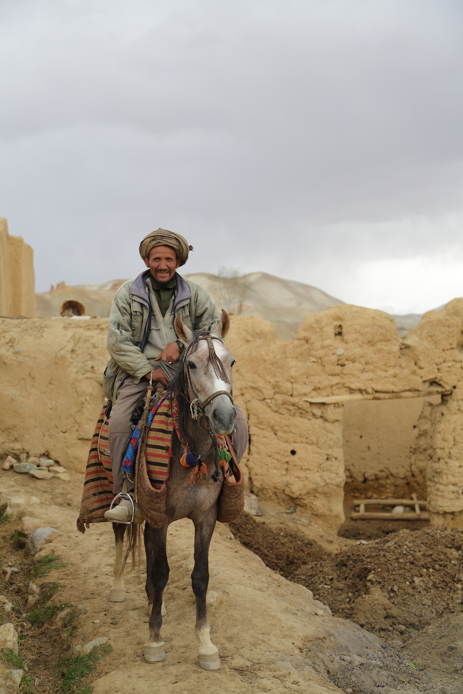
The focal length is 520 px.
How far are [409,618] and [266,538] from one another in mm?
2083

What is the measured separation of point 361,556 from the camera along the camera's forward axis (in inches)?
216

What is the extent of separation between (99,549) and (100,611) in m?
1.17

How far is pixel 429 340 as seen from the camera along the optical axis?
277 inches

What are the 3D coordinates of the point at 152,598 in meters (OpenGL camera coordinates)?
(-0.49, -1.57, -3.22)

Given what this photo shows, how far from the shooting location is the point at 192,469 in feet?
9.61

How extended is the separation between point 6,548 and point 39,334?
9.94 ft

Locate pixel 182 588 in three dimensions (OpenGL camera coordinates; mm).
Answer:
(-382, -1879, -4023)

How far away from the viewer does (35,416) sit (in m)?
6.71

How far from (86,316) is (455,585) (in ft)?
19.9

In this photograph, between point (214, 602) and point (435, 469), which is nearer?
point (214, 602)

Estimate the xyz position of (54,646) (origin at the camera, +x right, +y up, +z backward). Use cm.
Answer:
(-116, -196, -339)

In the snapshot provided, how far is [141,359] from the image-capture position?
3.35 meters

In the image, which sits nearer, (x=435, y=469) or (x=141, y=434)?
(x=141, y=434)

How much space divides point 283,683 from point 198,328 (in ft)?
7.30

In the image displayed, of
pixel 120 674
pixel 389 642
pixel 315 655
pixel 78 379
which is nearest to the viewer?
pixel 120 674

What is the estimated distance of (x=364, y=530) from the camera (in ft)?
27.1

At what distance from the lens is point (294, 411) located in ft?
23.4

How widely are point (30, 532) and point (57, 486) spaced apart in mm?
1387

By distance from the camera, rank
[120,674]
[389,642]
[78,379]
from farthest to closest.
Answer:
[78,379] → [389,642] → [120,674]

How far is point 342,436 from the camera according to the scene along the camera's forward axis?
7.55m

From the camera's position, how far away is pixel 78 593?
394cm

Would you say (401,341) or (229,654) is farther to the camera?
(401,341)
